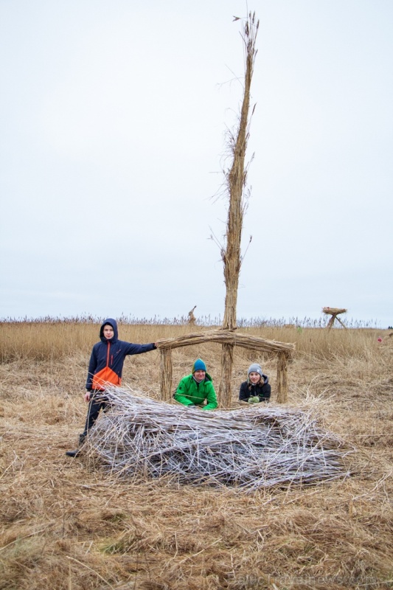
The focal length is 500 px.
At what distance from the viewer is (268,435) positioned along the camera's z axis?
15.1 feet

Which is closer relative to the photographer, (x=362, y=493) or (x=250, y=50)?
(x=362, y=493)

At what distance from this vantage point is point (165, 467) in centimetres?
426

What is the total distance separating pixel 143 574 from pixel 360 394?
22.6 feet

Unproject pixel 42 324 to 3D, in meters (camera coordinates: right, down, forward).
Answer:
(-4.48, 0.87, 14.62)

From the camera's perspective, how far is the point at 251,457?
14.3 feet

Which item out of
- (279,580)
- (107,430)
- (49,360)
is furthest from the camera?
(49,360)

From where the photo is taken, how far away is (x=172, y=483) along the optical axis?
412 centimetres

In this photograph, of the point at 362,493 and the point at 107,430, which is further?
the point at 107,430

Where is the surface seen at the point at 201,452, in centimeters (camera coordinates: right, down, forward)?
(4, 135, 432)

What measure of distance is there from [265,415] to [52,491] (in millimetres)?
1975

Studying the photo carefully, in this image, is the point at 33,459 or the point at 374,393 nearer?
the point at 33,459

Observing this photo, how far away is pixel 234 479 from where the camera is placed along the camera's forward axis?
4.12m

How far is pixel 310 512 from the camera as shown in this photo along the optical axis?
3412mm

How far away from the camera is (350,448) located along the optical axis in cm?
496

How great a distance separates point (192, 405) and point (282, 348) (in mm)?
1261

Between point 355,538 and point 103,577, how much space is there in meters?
1.52

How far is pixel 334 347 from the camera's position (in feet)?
40.1

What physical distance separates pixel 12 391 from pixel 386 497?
687 cm

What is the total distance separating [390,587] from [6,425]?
483 cm

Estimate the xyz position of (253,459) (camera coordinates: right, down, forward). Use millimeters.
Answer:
(487, 1414, 4316)

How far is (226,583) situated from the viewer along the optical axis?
2.53 m

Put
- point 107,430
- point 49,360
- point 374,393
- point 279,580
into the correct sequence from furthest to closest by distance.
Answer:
point 49,360 > point 374,393 > point 107,430 > point 279,580
